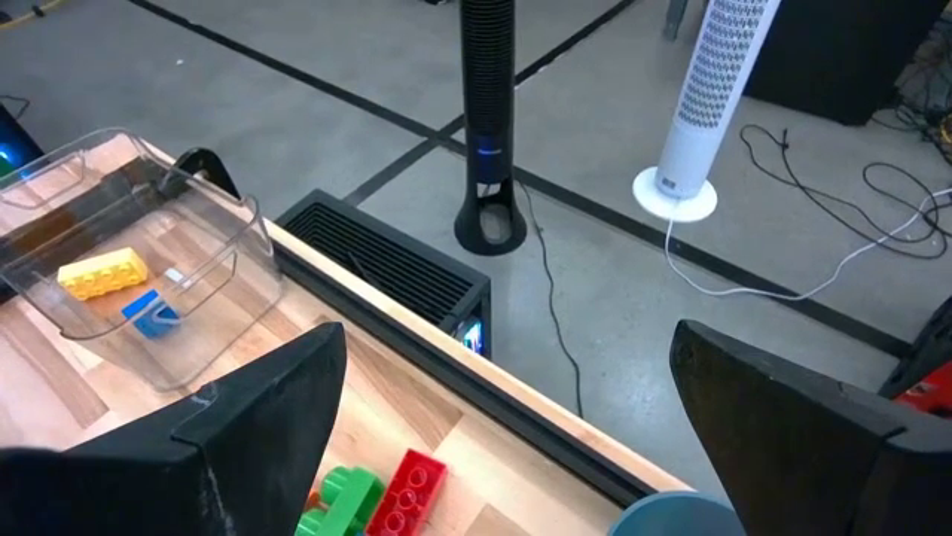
From where the fingers are now, what move reaches the green block near (351, 489)? Give all three directions. Report lengths in mm. Answer: left 95 mm, down 207 mm, forward 161 mm
From where the fingers are now, what move reaches the red block near (408, 501)? Give all three directions. Report lengths in mm. Answer: left 57 mm, down 219 mm, forward 162 mm
How far the fingers are from the blue block near (156, 322)? Report lengths in mm. Answer: 354 mm
